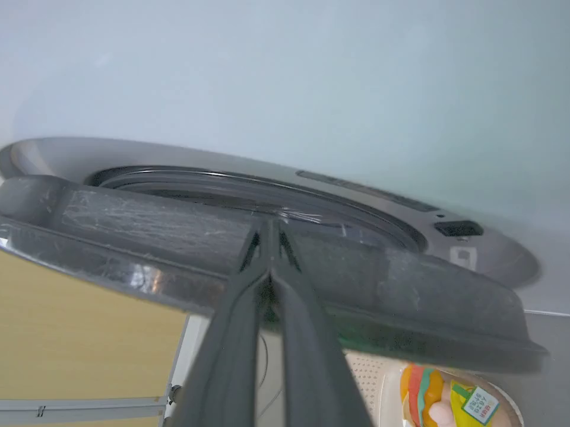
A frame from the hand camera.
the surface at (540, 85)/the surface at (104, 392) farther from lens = surface at (104, 392)
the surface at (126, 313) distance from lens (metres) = 1.035
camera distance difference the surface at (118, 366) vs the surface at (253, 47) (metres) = 0.960
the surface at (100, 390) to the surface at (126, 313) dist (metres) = 0.287
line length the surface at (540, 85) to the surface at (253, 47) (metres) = 0.066
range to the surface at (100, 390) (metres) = 0.995
